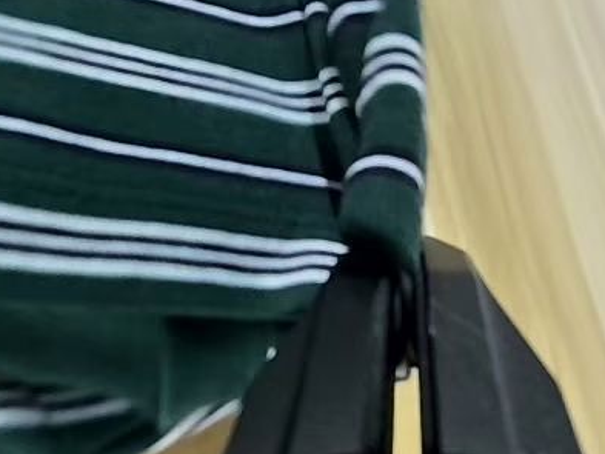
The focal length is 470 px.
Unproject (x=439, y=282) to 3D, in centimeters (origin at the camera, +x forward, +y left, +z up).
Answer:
(6.9, -2.1, -0.8)

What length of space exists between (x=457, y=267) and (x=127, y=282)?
0.100 meters

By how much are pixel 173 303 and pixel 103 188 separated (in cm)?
3.9

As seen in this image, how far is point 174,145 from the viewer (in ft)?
0.493

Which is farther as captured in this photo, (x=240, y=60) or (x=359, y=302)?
(x=240, y=60)

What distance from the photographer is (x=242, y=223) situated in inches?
5.77

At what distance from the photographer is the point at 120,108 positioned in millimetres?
151

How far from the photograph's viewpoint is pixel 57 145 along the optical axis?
146 mm

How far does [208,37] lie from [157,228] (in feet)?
0.224

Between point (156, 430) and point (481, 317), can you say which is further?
point (156, 430)

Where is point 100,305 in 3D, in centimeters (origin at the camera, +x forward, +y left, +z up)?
(13.8, 5.5, -2.2)

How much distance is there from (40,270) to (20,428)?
0.040 metres

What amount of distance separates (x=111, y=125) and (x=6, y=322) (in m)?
0.061

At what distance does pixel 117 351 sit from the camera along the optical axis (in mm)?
136

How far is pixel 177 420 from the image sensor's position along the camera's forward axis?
0.135m

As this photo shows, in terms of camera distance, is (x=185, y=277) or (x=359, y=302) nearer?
(x=359, y=302)

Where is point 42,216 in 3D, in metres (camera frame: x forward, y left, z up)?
(0.141, 0.071, 0.003)

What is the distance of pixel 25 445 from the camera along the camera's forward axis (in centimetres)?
13.1

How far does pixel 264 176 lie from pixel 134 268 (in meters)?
0.046

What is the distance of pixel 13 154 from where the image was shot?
14.4cm

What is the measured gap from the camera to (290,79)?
0.162 m
